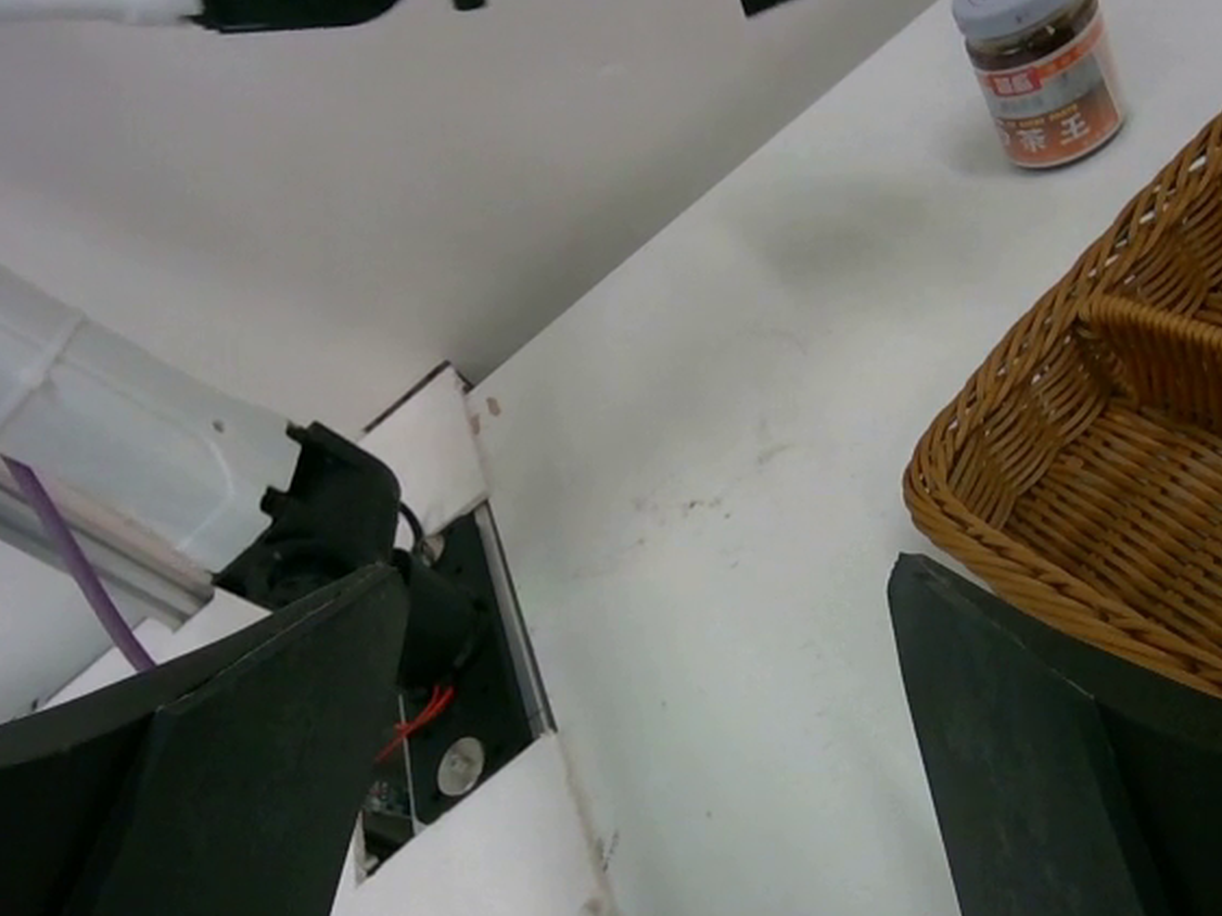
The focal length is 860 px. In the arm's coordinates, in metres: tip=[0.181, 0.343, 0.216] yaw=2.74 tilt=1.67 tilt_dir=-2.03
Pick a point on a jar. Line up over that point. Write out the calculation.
Jar: pixel (1025, 9)
Spot straight below the gripper: (991, 913)
Error right in the image ~ 0.143 m
Error up in the image ~ 0.333 m
Image right, in the arm's axes = (cos(yaw), sin(yaw)) = (cos(2.74), sin(2.74)) = (-0.920, 0.391)
Image up, in the arm's axes = (-sin(yaw), cos(yaw)) = (-0.391, -0.920)
Move = error right * image right + error up * image up = 0.143 * (-0.920, 0.391) + 0.333 * (-0.391, -0.920) = (-0.262, -0.250) m
New position = tip + move = (0.181, 0.343) + (-0.262, -0.250) = (-0.081, 0.093) m
Length of the move = sqrt((-0.262)**2 + (-0.250)**2) = 0.362 m
Lined up already (within 0.02 m)? 0.362 >= 0.02, so no
